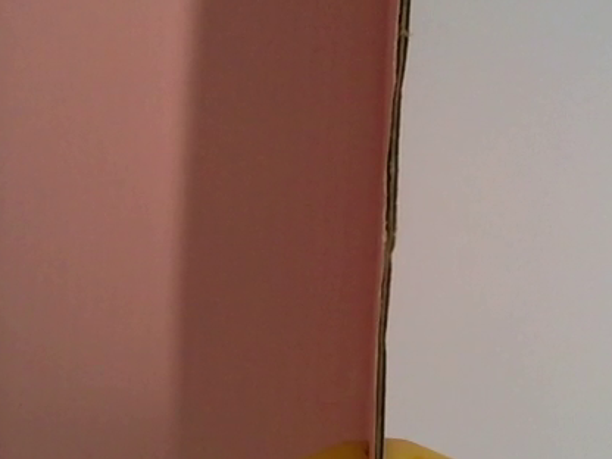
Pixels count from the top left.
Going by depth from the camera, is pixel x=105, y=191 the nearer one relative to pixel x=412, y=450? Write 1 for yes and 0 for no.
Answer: 0
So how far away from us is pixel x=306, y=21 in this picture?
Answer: 14.9 centimeters
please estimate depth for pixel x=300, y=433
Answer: 14.9 centimeters
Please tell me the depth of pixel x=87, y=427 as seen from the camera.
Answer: 15.5 centimeters
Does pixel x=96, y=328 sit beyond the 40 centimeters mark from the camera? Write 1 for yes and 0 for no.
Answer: 0
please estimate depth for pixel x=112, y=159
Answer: 15.3 centimeters
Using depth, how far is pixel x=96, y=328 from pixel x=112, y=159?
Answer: 4.4 centimeters
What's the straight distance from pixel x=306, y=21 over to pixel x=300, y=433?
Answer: 10.6 centimeters
